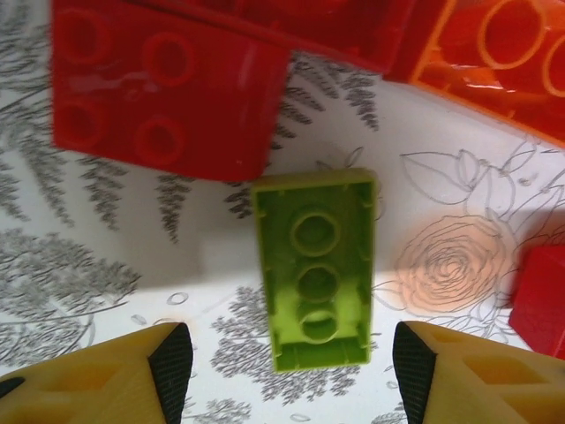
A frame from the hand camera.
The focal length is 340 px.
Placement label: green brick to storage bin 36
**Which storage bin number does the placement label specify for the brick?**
The placement label specifies storage bin 36.

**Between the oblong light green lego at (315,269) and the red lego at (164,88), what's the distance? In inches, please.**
Around 2.4 inches.

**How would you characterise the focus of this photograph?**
Slightly soft and blurry

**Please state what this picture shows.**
The picture shows toy building bricks lying on a white surface with a botanical print, with two yellow and black gripper fingers at the lower edge.

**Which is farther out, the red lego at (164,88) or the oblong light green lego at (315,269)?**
The oblong light green lego.

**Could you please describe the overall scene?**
A green toy brick lies with its hollow underside facing up on a white surface printed with ferns, leaves and a peach-coloured flower. Red and orange bricks are placed around it, some cut off by the edges of the frame. The tips of two yellow and black gripper fingers are visible in the lower corners.

